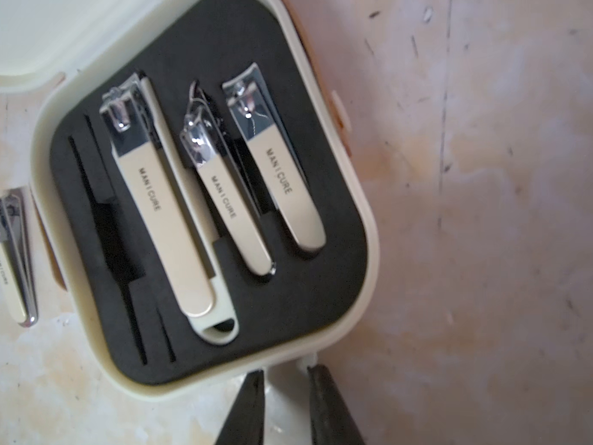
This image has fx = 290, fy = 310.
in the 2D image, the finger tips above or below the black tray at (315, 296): below
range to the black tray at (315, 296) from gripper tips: 3.5 cm
